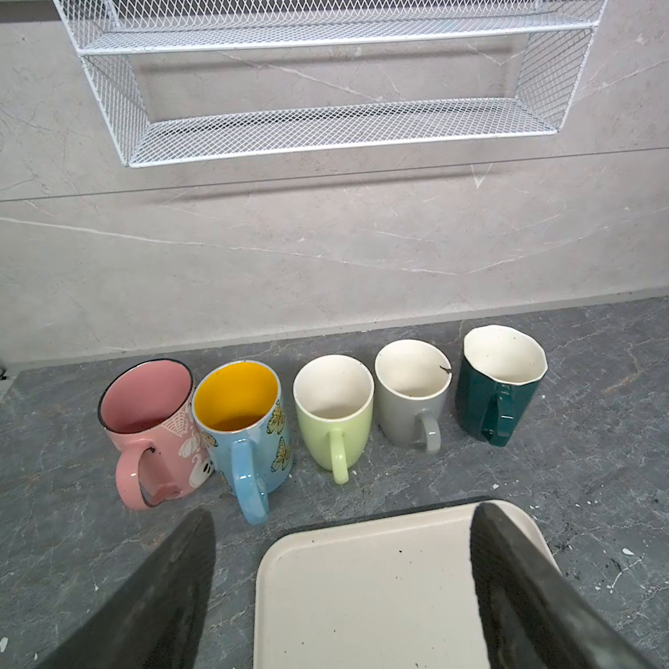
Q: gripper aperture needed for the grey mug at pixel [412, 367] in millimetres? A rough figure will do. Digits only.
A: 69
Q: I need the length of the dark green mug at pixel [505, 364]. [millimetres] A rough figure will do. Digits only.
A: 121
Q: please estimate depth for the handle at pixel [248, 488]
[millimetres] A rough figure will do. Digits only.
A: 316
